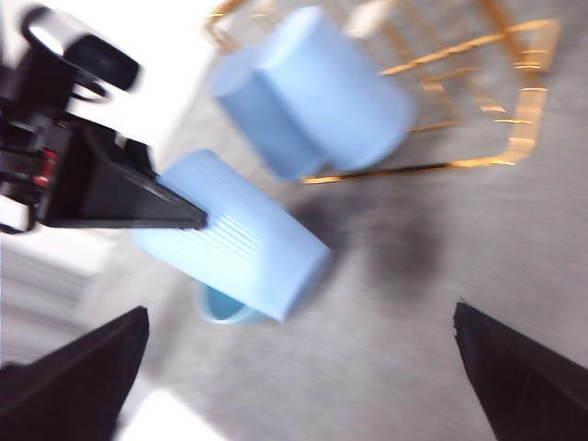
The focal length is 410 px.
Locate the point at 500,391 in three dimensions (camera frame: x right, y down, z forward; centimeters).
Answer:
(4.7, 4.1, 9.8)

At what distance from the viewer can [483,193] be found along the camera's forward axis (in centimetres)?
29.0

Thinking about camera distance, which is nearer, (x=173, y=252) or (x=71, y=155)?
(x=71, y=155)

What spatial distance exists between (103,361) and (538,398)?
3.79 inches

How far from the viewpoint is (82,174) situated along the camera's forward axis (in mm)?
221

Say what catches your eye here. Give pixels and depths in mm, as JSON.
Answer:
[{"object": "cup", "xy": [239, 248], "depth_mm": 243}]

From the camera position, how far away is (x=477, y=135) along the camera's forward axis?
1.032 ft

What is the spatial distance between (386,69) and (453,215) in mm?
205

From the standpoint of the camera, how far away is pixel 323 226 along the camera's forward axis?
1.308 ft

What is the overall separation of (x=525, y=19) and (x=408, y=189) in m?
0.160

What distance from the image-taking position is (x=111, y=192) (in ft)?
0.736

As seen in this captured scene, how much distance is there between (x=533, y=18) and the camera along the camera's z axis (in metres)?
0.322

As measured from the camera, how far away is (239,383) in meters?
0.389

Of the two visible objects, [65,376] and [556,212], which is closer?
[65,376]

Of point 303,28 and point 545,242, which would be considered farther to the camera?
point 303,28

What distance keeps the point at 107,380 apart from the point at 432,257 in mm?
242

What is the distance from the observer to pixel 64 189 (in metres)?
0.217

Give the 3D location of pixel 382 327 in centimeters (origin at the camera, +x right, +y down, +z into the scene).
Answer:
(5.9, 7.9, 30.3)
